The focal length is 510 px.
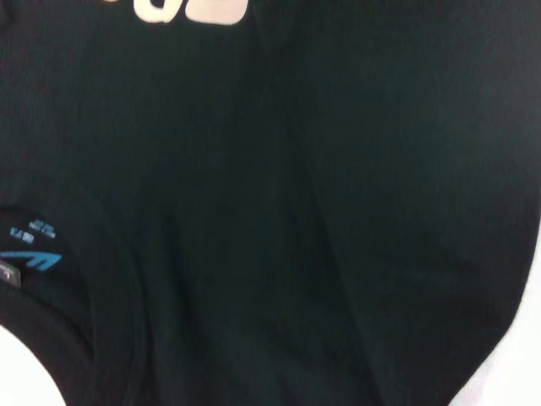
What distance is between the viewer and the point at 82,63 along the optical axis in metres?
0.286

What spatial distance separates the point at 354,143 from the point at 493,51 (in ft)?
0.213

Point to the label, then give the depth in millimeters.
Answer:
[30,259], 275 millimeters

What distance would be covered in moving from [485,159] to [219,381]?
0.478 ft

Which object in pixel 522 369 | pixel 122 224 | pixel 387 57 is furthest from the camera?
pixel 122 224

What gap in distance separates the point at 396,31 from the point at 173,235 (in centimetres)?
13.8

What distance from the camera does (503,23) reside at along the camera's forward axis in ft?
0.679

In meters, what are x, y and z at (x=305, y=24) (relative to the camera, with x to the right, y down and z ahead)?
(0.014, -0.084, 0.241)

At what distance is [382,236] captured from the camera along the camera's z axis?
211 millimetres

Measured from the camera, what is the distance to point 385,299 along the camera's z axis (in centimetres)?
20.7

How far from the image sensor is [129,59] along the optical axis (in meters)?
0.275

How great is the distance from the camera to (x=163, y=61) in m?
0.266

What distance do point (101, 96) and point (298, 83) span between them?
0.366 ft

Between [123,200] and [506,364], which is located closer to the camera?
[506,364]

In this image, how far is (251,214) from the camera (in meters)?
0.234

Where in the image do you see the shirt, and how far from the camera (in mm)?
(322, 211), 222 mm

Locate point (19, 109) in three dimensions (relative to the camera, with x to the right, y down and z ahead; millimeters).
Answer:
(-147, -55, 297)

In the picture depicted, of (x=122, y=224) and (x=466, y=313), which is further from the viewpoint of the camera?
(x=122, y=224)

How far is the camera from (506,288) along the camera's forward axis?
0.193m
